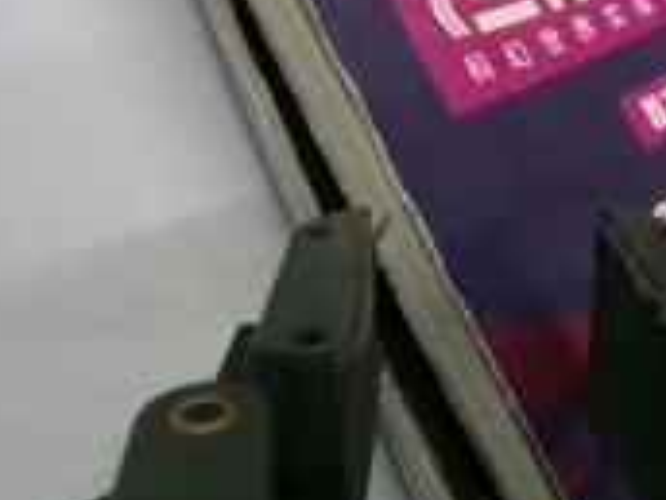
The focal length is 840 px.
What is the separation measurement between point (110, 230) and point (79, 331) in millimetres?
15

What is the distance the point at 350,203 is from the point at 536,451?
41 mm

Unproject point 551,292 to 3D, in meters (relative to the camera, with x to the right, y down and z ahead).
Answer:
(0.030, 0.006, 0.113)

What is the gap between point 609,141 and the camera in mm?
131

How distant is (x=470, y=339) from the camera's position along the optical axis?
105 millimetres

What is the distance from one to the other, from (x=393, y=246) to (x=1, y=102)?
0.061 m

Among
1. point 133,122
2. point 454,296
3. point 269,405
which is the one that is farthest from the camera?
point 133,122

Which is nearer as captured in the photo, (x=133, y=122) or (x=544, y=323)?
(x=544, y=323)

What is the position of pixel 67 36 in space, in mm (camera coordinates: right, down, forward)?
(-41, -33, 133)

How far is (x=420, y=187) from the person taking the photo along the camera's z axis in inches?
4.37

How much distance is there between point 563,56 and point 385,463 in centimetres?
7.1

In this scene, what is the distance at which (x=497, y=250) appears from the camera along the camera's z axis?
0.112 meters

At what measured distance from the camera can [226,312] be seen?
0.404 feet

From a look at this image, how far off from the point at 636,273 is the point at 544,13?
0.228ft

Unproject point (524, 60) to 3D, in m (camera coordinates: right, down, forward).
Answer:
(0.031, -0.030, 0.131)

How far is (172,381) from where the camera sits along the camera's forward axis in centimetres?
11.6

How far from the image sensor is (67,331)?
0.115 m

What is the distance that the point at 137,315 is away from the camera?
11.9 centimetres

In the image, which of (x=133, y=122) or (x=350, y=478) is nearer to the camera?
(x=350, y=478)

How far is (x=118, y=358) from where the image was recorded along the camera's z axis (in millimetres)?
116

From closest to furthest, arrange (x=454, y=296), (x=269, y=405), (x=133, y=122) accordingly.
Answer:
(x=269, y=405) < (x=454, y=296) < (x=133, y=122)

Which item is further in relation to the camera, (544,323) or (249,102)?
(249,102)

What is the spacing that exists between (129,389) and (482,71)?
6.8 cm
